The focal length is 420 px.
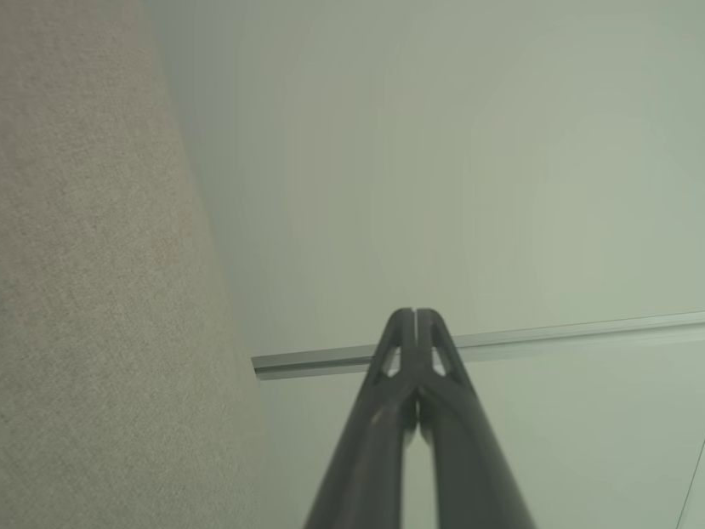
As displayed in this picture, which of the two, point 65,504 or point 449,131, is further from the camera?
point 449,131

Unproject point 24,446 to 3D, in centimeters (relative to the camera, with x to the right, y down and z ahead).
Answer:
(-13.0, 7.2, 18.4)

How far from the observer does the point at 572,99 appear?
0.481 metres

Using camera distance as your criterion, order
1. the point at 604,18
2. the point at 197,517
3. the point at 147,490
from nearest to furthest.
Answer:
the point at 147,490 → the point at 197,517 → the point at 604,18

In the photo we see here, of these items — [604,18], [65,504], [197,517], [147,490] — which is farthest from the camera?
[604,18]

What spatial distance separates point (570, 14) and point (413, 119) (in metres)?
0.216

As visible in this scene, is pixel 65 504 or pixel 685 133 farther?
pixel 685 133

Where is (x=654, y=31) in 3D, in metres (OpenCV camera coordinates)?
(0.351, -0.276, 0.434)

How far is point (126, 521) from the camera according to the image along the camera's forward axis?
0.234 m

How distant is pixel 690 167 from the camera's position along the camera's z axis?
19.30 inches

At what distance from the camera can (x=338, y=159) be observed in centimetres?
54.1

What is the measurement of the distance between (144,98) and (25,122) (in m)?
0.108

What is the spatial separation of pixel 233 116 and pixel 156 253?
0.314 m

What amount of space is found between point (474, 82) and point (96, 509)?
50.9 centimetres

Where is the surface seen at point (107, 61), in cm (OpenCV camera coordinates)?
(-14.0, -11.7, 26.1)

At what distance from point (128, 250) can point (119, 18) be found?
14.5cm

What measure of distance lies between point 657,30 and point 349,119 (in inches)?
15.01

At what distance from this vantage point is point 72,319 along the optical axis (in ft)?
0.704

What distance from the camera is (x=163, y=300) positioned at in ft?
0.957

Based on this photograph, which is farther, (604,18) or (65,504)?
(604,18)

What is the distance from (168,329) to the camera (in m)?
0.293

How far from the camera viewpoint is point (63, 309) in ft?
0.691

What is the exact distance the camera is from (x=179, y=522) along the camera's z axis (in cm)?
27.7
